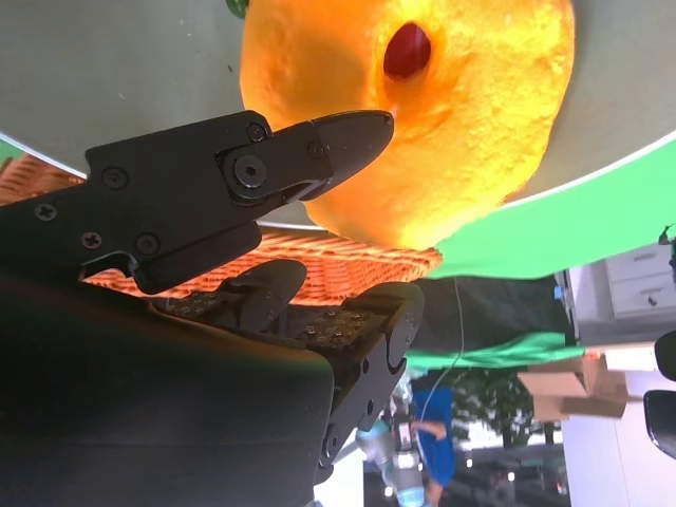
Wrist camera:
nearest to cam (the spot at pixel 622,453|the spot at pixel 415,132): The spot at pixel 415,132.
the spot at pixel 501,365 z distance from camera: 1165 millimetres.
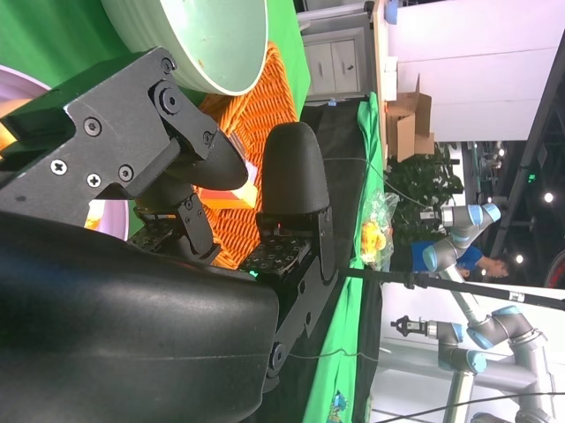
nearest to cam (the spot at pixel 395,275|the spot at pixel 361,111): The spot at pixel 395,275.
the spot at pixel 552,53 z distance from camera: 2346 millimetres.
